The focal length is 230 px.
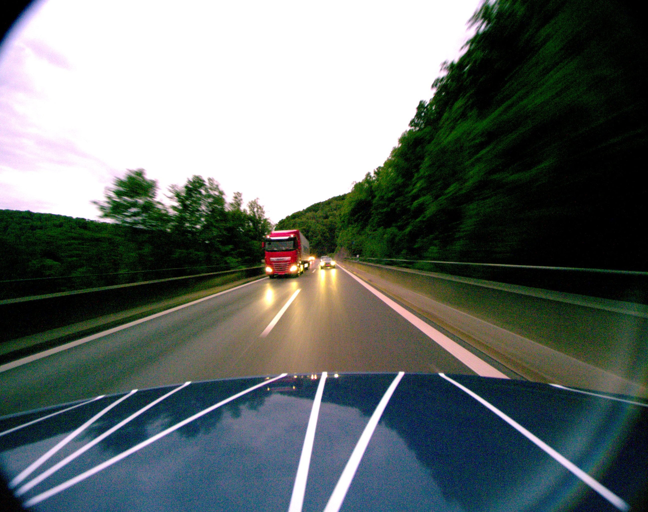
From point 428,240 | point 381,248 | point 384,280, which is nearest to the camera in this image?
point 384,280

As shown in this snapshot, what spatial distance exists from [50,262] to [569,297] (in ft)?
178

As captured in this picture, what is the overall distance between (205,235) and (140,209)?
10961 mm

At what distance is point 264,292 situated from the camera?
11.2m

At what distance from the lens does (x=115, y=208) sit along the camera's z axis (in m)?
34.8

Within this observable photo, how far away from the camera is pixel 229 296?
10.3 meters

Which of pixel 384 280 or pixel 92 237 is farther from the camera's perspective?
pixel 92 237

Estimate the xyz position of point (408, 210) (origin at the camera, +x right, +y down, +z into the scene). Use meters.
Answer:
(13.46, -7.71, 36.91)

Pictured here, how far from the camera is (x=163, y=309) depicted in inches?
290

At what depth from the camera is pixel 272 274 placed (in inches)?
683

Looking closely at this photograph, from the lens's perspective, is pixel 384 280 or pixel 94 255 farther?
pixel 94 255

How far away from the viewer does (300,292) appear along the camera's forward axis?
10.8 metres

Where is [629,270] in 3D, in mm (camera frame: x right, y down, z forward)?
(7406, 291, 5538)

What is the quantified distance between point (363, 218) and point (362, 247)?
33.5 feet

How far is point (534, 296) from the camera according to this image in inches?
270

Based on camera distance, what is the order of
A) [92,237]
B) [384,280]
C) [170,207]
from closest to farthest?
[384,280]
[92,237]
[170,207]

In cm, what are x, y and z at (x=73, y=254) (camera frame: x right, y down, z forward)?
(-4003, -68, 3613)

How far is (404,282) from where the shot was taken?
8865 mm

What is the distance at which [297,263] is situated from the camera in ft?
57.7

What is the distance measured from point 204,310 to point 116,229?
41713mm

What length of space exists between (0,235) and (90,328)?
1894 inches

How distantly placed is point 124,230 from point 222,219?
16843 millimetres
